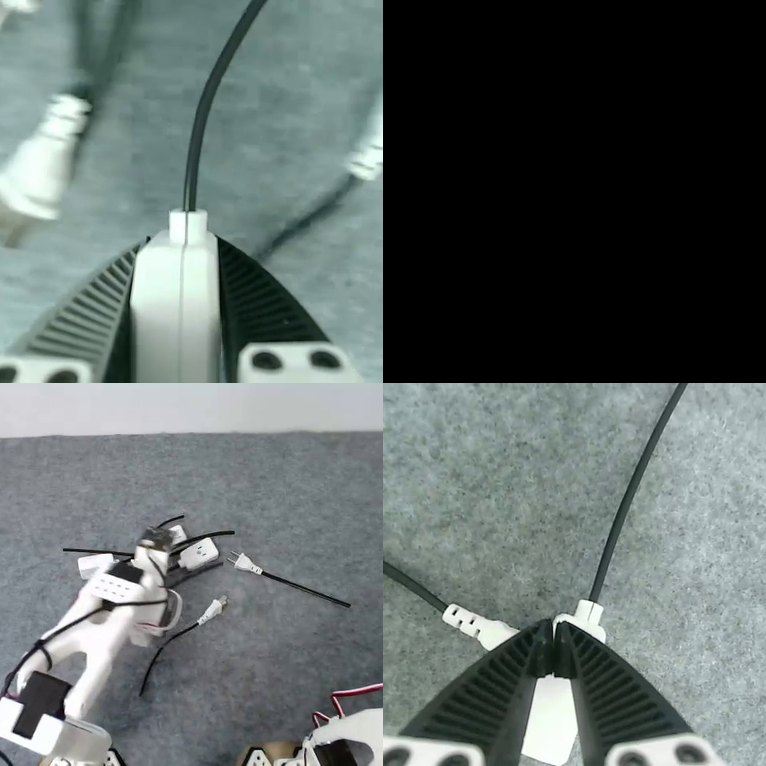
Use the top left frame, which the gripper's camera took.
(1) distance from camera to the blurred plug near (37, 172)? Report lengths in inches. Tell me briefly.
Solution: The blurred plug near (37, 172) lies at roughly 4.2 inches from the camera.
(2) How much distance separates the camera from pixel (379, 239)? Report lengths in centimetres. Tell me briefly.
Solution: Pixel (379, 239) lies at roughly 13.3 centimetres from the camera.
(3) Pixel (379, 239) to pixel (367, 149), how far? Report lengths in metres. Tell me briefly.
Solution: Going straight from pixel (379, 239) to pixel (367, 149) covers 0.035 metres.
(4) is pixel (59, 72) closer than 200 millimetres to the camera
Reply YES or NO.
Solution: YES
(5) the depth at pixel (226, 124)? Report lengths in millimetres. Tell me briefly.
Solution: In camera coordinates, pixel (226, 124) has a depth of 115 millimetres.
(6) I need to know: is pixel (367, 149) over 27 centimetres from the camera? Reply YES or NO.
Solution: NO
